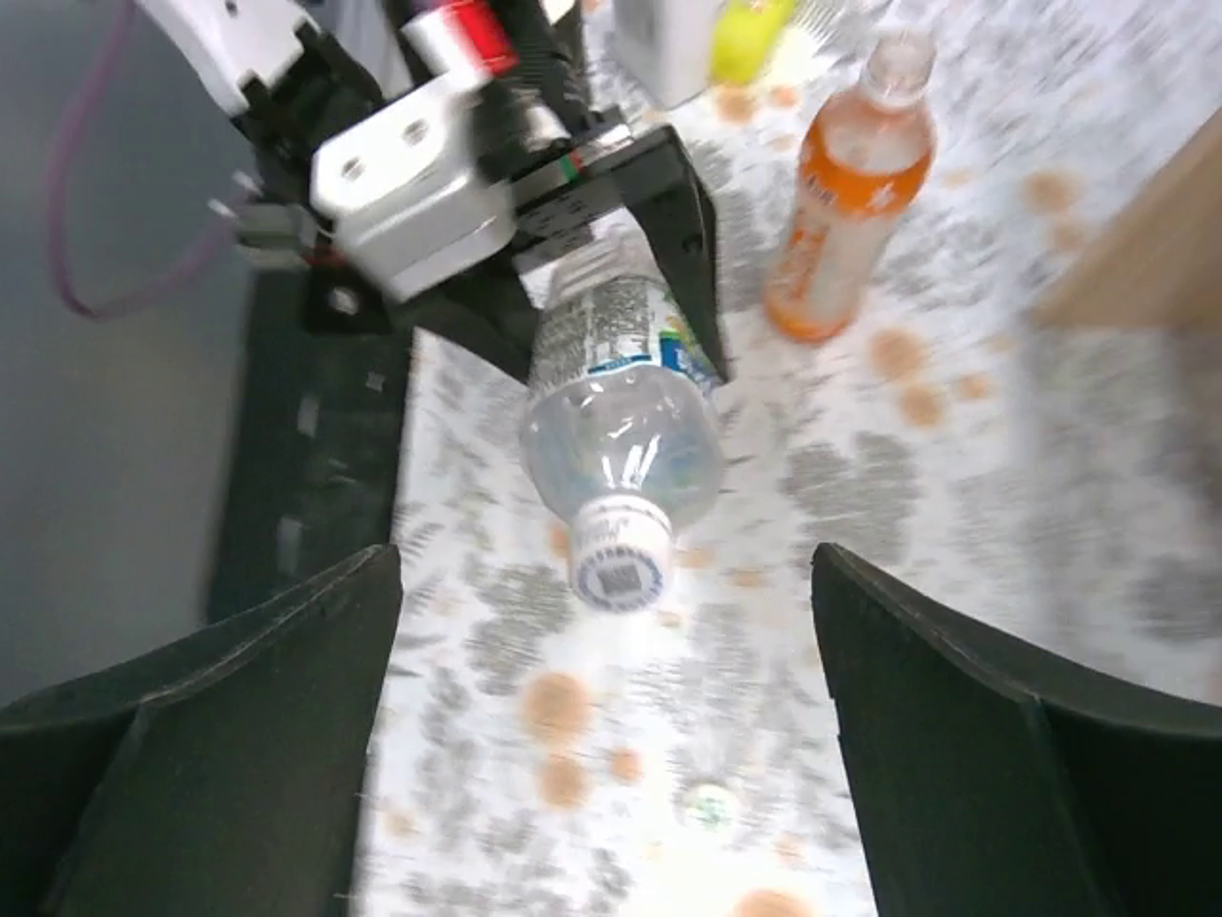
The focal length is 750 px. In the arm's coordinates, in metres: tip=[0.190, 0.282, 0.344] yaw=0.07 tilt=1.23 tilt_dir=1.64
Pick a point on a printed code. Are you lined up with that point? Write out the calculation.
Printed code: pixel (617, 581)
Going straight down, the gripper lands at: (603, 619)
Offset right in the picture ~ 0.004 m
Offset up in the picture ~ 0.009 m
Picture right, in the arm's axes = (cos(yaw), sin(yaw)) = (cos(0.07), sin(0.07)) = (0.998, 0.070)
Picture up, in the arm's axes = (-sin(yaw), cos(yaw)) = (-0.070, 0.998)
Move = offset right * picture right + offset up * picture up = 0.004 * (0.998, 0.070) + 0.009 * (-0.070, 0.998) = (0.003, 0.009) m
Target = tip + move = (0.190, 0.282) + (0.003, 0.009) = (0.193, 0.291) m
Length of the move = sqrt(0.003**2 + 0.009**2) = 0.009 m
Lined up (within 0.02 m)? 0.009 < 0.02, so yes
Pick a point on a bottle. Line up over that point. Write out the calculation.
Bottle: pixel (867, 144)
Going straight down, the gripper lands at: (603, 619)
Offset right in the picture ~ 0.122 m
Offset up in the picture ~ 0.228 m
Picture right, in the arm's axes = (cos(yaw), sin(yaw)) = (cos(0.07), sin(0.07)) = (0.998, 0.070)
Picture up, in the arm's axes = (-sin(yaw), cos(yaw)) = (-0.070, 0.998)
Move = offset right * picture right + offset up * picture up = 0.122 * (0.998, 0.070) + 0.228 * (-0.070, 0.998) = (0.106, 0.236) m
Target = tip + move = (0.190, 0.282) + (0.106, 0.236) = (0.296, 0.518) m
Length of the move = sqrt(0.106**2 + 0.236**2) = 0.259 m
Lined up already (within 0.02 m)? 0.259 >= 0.02, so no
